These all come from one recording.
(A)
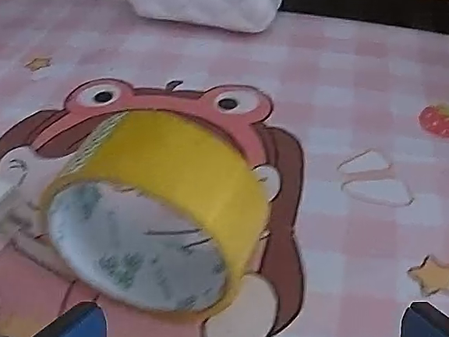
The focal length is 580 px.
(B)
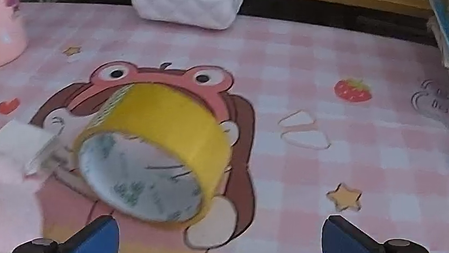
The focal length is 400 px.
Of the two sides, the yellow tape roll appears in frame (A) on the left.
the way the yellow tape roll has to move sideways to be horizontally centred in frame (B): right.
